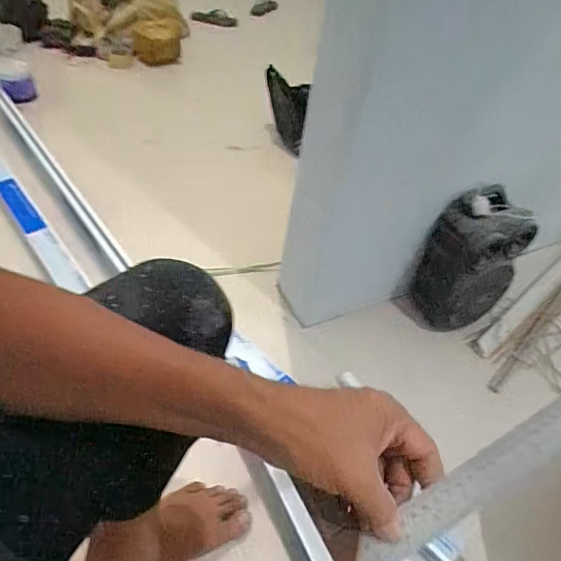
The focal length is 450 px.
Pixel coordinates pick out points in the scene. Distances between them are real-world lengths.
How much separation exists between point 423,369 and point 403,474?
73.1 cm

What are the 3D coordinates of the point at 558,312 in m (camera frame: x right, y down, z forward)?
(0.678, 0.078, 1.098)

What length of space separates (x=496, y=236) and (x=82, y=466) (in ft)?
2.539

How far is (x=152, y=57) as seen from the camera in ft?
5.307

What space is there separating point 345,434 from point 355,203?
32.86 inches

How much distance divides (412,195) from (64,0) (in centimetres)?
148.9

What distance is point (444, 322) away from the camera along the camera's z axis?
100.2 centimetres

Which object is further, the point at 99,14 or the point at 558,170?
the point at 99,14

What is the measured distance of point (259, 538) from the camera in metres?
0.697

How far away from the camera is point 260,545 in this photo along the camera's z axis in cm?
69.5

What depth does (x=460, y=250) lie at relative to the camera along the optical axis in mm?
894

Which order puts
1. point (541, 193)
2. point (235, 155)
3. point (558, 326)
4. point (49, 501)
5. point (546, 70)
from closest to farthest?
point (49, 501), point (546, 70), point (558, 326), point (541, 193), point (235, 155)

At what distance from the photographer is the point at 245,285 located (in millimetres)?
1021

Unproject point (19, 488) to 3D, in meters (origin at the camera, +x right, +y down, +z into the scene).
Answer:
(-0.215, 0.171, 0.371)

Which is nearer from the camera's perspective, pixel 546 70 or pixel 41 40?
pixel 546 70

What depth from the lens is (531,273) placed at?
45.75 inches

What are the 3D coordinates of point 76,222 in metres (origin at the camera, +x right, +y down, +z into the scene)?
(-0.504, -0.143, 1.111)

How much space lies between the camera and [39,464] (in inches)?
14.58

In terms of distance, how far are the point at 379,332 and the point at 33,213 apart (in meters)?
0.895

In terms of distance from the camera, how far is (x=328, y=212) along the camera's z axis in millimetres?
1087

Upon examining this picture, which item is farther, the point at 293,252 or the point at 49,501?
the point at 293,252

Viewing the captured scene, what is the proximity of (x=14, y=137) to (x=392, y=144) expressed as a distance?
1163mm

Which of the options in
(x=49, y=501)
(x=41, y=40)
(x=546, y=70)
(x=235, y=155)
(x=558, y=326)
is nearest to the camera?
(x=49, y=501)
